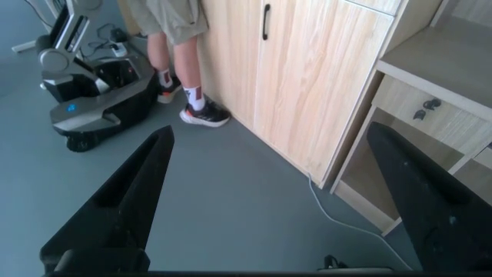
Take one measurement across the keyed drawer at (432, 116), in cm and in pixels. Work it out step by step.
True size ≈ 9.6 cm
Edges: (425, 133), (440, 100)
Size in the image = √((440 - 425)² + (133 - 100)²) = 36 px
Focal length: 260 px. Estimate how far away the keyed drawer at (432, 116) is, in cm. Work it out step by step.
Distance from the camera = focal length · true size / size in the image = 260 · 9.6 / 36 = 69.3 cm
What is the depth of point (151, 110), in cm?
143.2
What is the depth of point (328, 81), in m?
0.811
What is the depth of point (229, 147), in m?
1.271
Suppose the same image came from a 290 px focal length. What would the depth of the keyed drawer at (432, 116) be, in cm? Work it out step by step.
Distance from the camera = focal length · true size / size in the image = 290 · 9.6 / 36 = 77.3 cm
